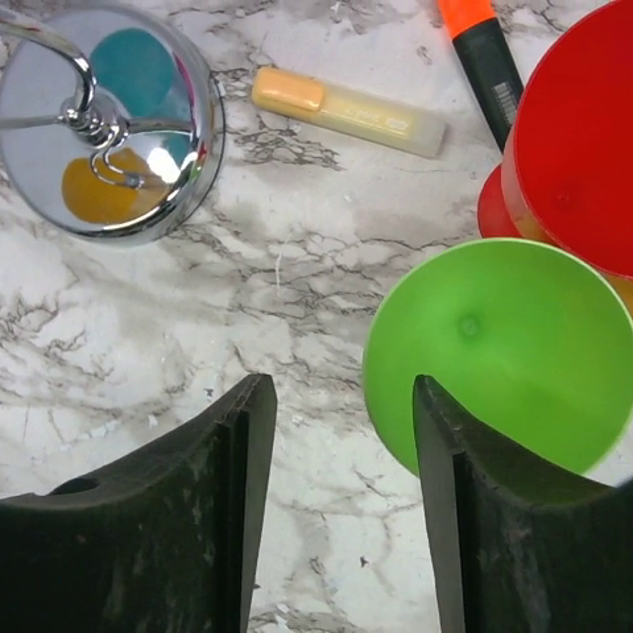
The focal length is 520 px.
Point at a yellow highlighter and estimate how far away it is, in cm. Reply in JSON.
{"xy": [351, 112], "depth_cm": 30.4}
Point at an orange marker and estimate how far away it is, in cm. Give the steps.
Pixel: (483, 53)
Edges: (467, 77), (514, 59)
Span in the image = sqrt((514 - 467)**2 + (77 - 59)**2) = 50 px
Actual span ~ 2.7 cm
Depth = focal length * actual span / span in the image = 520 * 2.7 / 50 = 28.1 cm
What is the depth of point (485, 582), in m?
0.064
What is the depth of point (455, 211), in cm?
31.5
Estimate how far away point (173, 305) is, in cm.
34.3
